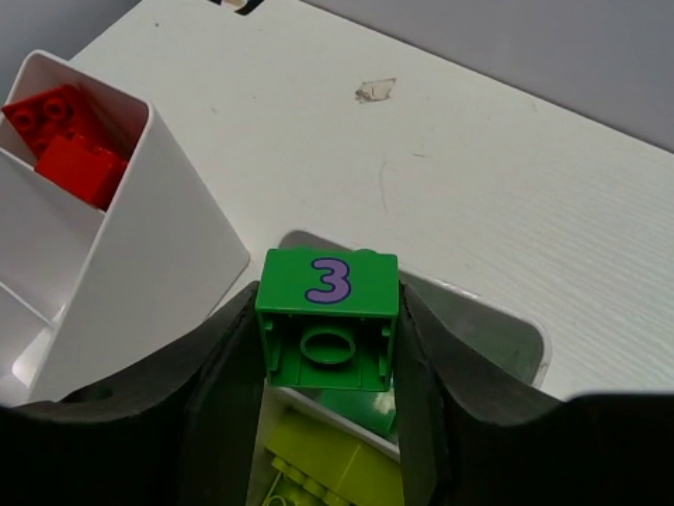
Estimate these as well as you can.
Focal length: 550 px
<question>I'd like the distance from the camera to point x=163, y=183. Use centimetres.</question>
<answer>25.5 cm.</answer>
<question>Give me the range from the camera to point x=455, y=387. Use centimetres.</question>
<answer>8.0 cm.</answer>
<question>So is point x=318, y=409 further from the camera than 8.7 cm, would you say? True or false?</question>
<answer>True.</answer>
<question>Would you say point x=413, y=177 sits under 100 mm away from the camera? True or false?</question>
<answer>False.</answer>
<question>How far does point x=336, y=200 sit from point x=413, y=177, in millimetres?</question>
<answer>52 mm.</answer>
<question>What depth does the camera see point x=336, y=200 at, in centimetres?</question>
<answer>35.7 cm.</answer>
